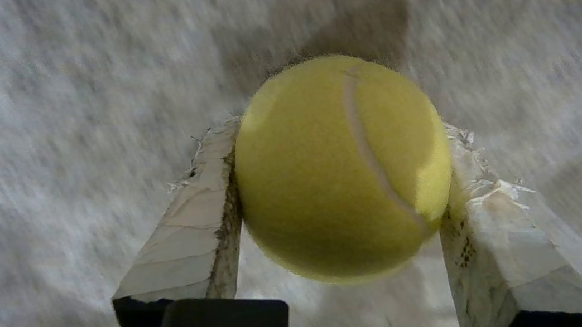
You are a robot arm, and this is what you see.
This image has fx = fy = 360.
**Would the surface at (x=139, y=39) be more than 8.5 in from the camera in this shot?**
no

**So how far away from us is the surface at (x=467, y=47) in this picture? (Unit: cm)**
~11.9 cm

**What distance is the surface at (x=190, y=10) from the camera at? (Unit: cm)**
~12.5 cm

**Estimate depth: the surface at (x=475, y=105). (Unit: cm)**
~13.1 cm

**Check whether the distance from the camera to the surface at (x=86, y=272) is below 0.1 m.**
no

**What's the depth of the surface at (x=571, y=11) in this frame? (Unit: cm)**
~10.8 cm

